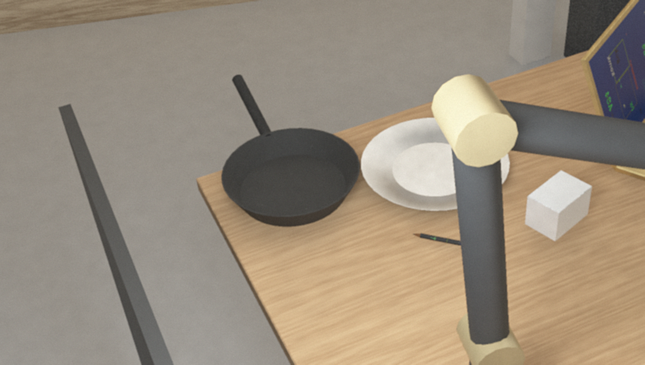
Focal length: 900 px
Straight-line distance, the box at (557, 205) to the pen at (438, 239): 0.19 metres.
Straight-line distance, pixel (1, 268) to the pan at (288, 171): 1.53 metres.
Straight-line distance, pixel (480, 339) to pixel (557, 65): 0.90 metres.
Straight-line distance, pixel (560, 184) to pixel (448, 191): 0.19 metres.
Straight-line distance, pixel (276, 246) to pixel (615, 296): 0.53 metres.
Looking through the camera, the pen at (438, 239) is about 1.45 metres away.
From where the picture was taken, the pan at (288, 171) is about 1.61 metres away.
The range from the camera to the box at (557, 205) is 1.40 metres.
